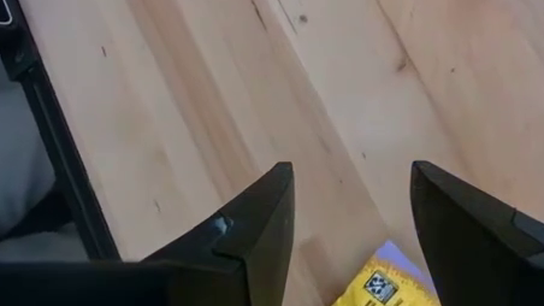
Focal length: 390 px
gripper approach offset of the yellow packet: 0.030 metres
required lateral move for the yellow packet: right
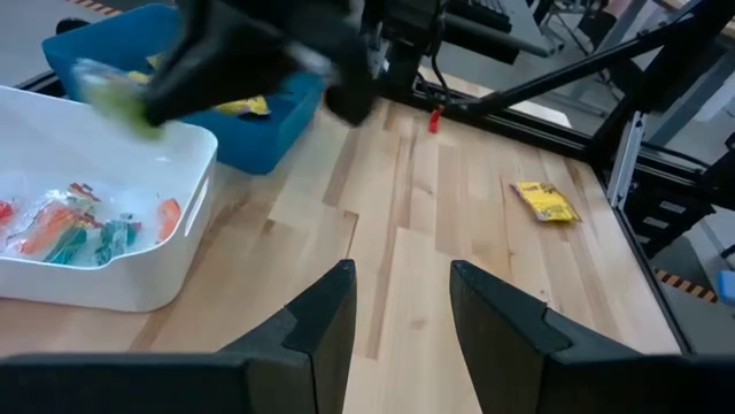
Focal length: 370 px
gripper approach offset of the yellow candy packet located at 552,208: 0.369 metres
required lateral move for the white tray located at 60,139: left
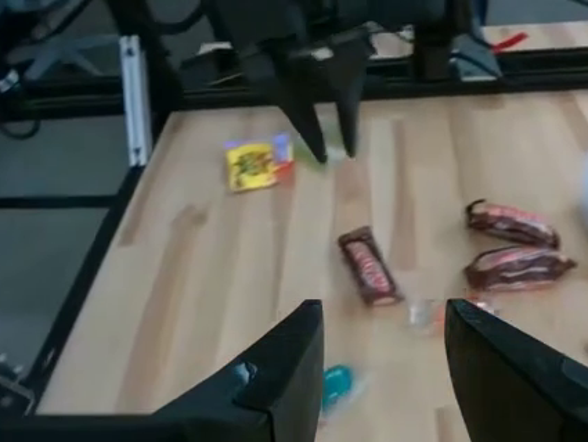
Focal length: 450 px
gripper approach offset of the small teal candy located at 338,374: 0.199 metres
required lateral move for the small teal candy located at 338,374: left
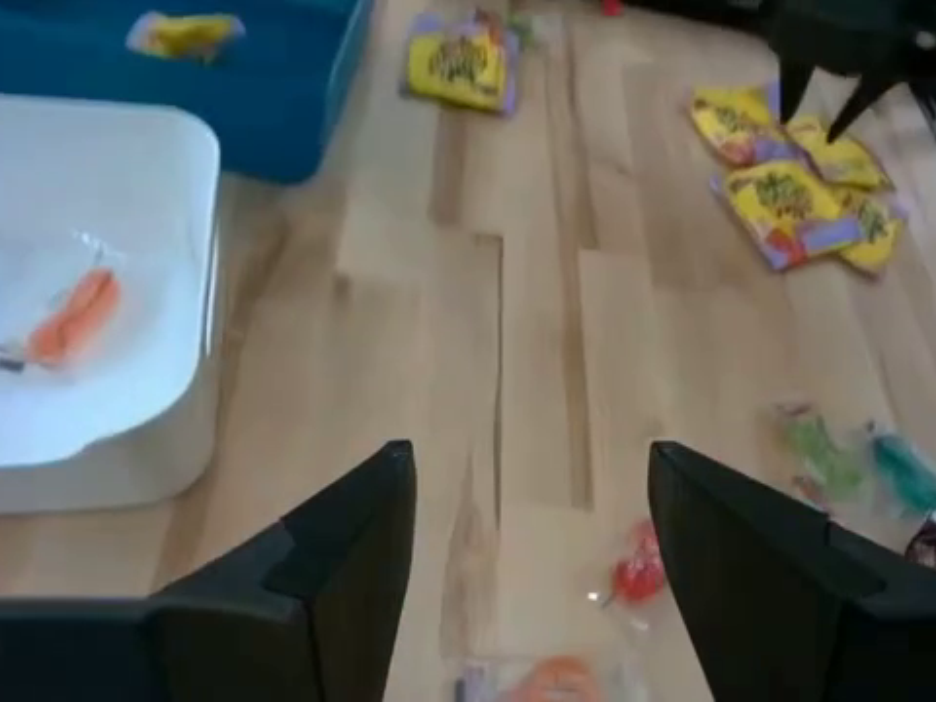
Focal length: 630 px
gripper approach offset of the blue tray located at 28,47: 0.217 metres
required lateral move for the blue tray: left
